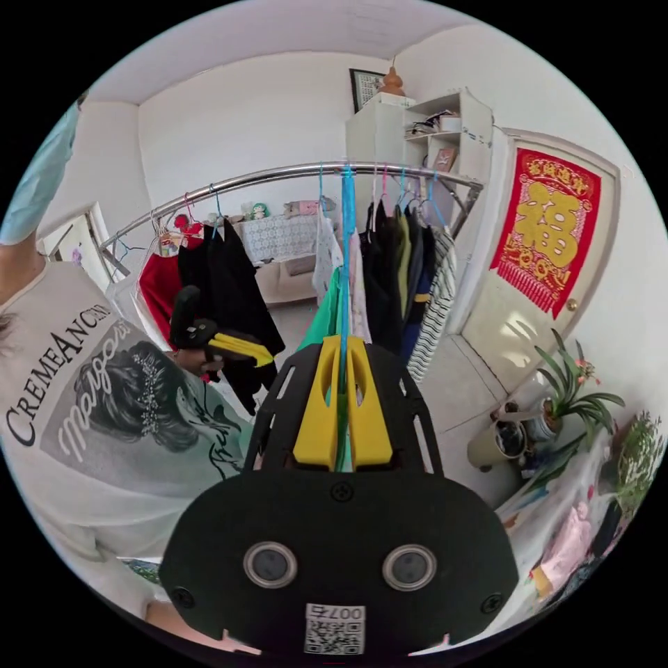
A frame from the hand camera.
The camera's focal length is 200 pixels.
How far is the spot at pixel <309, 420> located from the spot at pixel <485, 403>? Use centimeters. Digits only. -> 166.8
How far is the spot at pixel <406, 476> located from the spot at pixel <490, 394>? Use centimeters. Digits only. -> 174.9
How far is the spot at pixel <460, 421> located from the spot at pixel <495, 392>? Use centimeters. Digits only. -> 47.6
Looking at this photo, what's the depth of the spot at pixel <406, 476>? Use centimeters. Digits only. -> 4.6
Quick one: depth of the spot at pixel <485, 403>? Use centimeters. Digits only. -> 117.1
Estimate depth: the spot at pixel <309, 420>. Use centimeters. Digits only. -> 7.0
